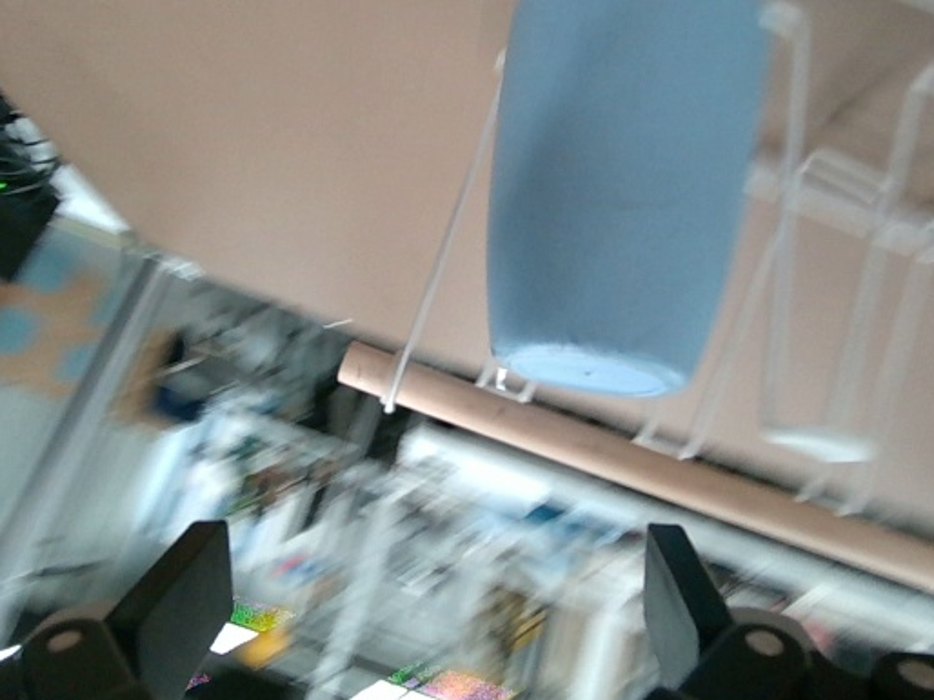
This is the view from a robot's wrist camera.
Seen from the gripper's frame, the fingertips reach the light blue cup at <622, 173> by moving four centimetres to the right, nine centimetres up and one centimetre forward.
